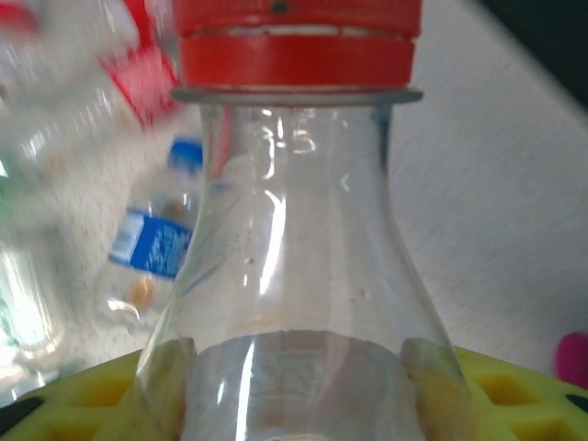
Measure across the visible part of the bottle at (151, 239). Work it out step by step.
Actual size ≈ 16.9 cm
Endpoints: (119, 323), (190, 139)
Size in the image = √((190 − 119)² + (323 − 139)²) = 197 px
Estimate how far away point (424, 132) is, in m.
0.406
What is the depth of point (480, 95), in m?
0.432
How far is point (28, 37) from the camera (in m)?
0.315
